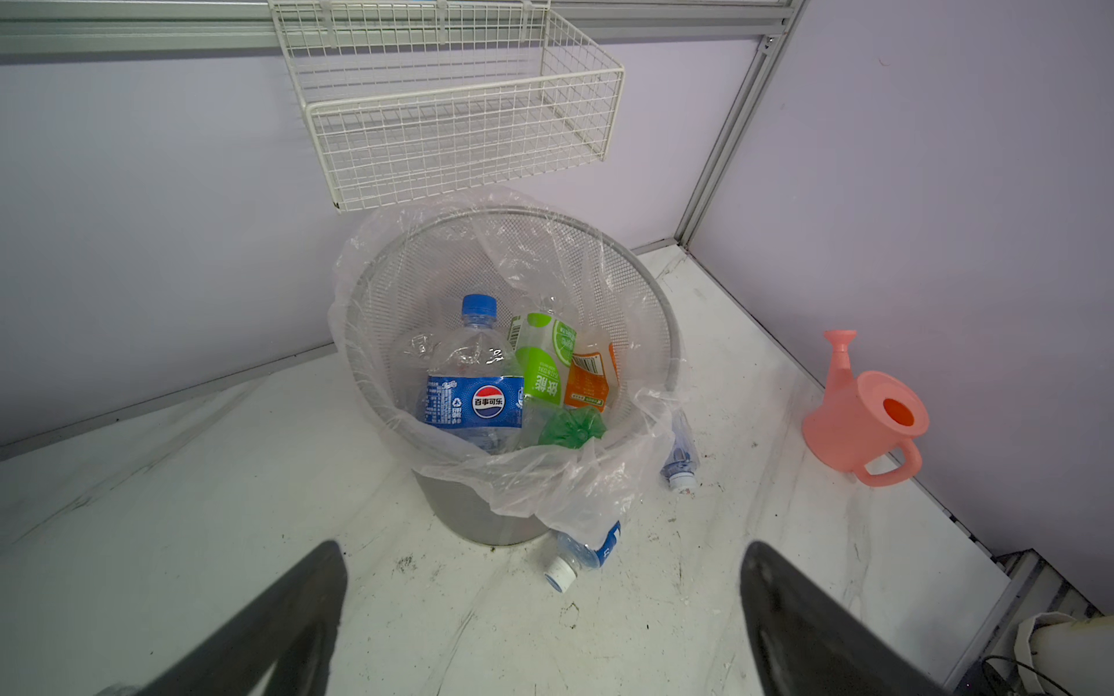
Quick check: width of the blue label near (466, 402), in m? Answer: 0.039 metres
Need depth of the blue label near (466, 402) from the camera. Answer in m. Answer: 0.331 metres
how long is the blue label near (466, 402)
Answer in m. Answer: 0.080 metres
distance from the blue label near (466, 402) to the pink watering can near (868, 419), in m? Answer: 0.537 metres
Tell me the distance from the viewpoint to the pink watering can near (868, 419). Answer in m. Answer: 0.524 metres
